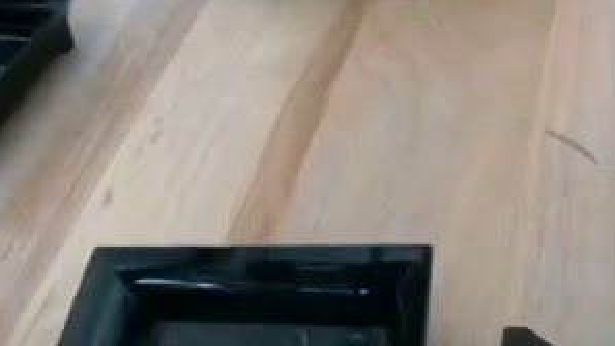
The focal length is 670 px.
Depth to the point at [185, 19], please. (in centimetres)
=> Roughly 18.8cm
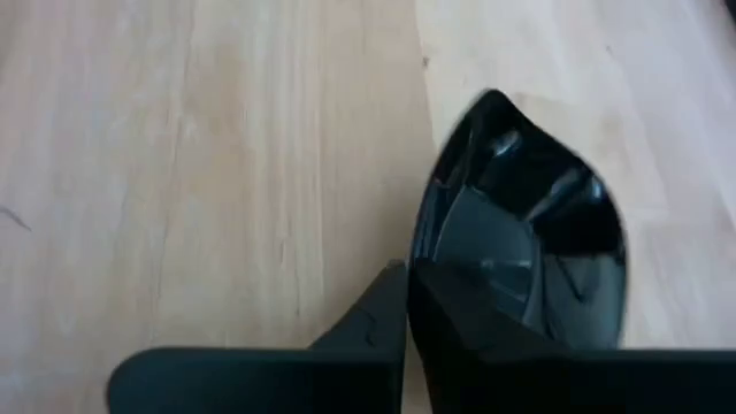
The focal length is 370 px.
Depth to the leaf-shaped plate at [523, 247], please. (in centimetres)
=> Roughly 12.9cm
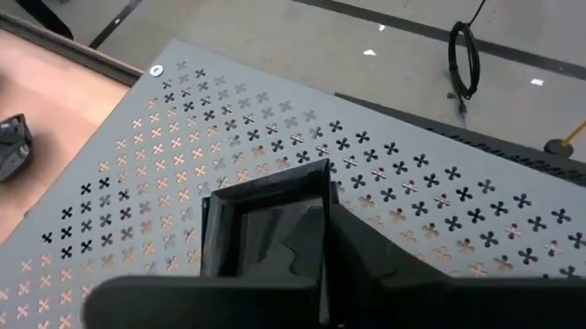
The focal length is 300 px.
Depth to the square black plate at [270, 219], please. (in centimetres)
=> Roughly 12.7cm
